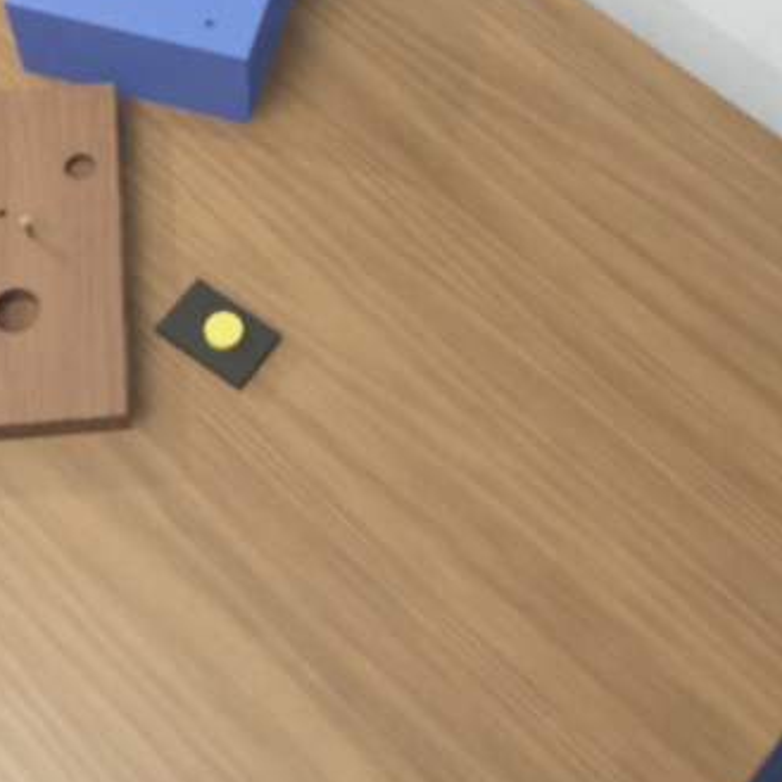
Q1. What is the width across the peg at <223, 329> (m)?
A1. 0.020

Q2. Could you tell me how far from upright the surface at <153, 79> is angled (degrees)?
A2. 0

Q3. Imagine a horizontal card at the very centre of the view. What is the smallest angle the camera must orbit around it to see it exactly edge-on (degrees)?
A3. 69

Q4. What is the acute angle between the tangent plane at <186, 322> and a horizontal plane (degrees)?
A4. 0

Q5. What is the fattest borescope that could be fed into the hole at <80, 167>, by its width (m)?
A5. 0.019

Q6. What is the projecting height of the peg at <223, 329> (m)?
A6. 0.007

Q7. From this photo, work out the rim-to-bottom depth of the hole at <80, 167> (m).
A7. 0.010

